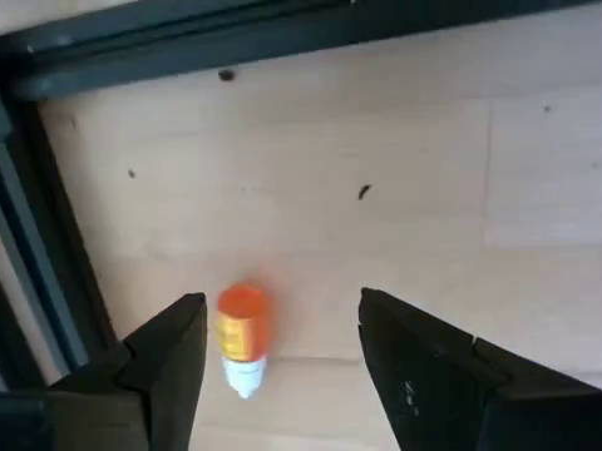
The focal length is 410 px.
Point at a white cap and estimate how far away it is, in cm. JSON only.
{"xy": [245, 371], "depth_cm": 15.4}
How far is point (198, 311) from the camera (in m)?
0.091
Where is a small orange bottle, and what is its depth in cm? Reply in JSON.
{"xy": [245, 302], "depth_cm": 14.7}
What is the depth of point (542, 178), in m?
0.110
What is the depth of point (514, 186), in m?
0.113
